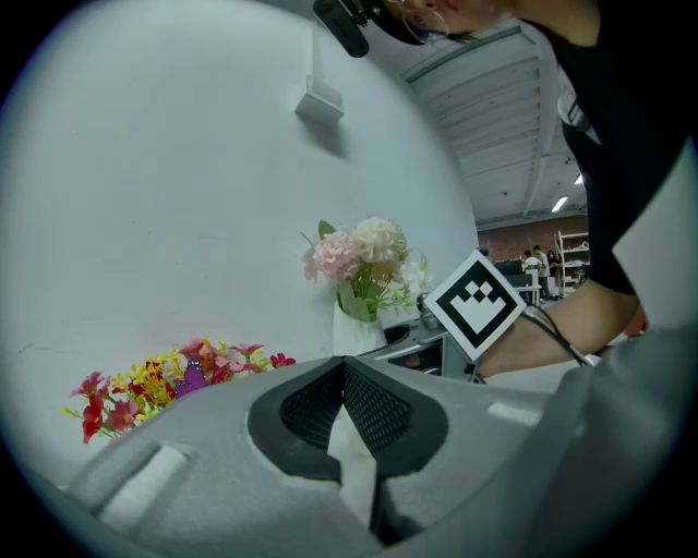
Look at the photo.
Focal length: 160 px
the spot at x=412, y=339 vs the spot at x=280, y=187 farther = The spot at x=280, y=187
farthest of the spot at x=310, y=234 and the spot at x=229, y=291 = The spot at x=310, y=234
camera depth of the spot at x=362, y=203 = 31 cm
range to the spot at x=380, y=135 = 38 cm
depth reading for the spot at x=447, y=213 = 68 cm
